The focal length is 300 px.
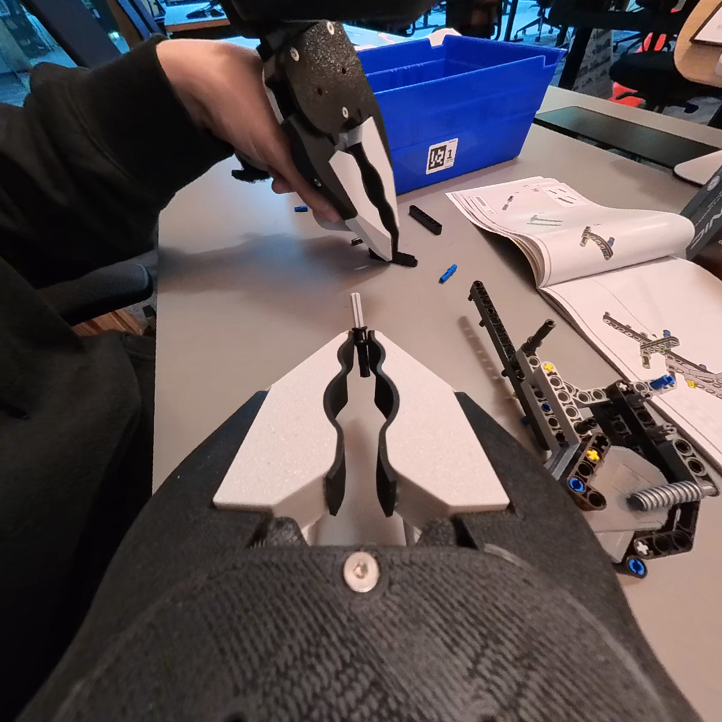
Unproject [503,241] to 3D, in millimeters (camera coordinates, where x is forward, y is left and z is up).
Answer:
(297, -140, 117)

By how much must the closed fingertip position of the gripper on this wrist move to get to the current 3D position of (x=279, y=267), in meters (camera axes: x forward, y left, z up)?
(0.142, 0.079, 0.077)

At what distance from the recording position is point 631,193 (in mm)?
337

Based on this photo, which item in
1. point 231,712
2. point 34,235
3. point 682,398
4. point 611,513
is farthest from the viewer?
point 34,235

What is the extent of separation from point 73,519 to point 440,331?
9.49 inches

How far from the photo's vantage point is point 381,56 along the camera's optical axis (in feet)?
1.39

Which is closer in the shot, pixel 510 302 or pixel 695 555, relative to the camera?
pixel 695 555

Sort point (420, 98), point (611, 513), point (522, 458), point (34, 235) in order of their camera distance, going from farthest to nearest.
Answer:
point (420, 98) → point (34, 235) → point (611, 513) → point (522, 458)

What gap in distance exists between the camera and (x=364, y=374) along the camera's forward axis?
14.5 centimetres

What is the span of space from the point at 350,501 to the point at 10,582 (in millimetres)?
144

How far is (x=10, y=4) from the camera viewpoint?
338.5cm

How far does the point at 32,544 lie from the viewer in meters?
0.13

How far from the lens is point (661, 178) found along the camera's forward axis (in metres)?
0.35

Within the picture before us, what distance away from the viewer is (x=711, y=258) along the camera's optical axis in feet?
0.80

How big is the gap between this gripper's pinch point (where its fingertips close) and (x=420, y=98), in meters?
0.28

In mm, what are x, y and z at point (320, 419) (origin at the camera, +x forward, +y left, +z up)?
(84, 11, -16)

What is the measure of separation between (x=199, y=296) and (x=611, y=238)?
350 millimetres

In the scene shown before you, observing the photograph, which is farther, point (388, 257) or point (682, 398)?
point (388, 257)

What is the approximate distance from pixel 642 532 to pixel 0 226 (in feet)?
1.40

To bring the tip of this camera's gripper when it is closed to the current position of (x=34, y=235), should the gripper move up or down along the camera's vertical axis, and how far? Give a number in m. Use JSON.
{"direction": "up", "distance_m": 0.084}

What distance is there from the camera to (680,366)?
0.20 m

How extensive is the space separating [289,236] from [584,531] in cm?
33.9

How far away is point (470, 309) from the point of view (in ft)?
0.80

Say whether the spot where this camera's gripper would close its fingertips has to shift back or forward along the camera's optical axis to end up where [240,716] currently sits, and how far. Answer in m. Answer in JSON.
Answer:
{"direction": "back", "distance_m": 0.116}

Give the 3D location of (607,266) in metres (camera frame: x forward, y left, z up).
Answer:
(0.246, -0.200, 0.076)

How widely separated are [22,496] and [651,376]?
34.7 centimetres
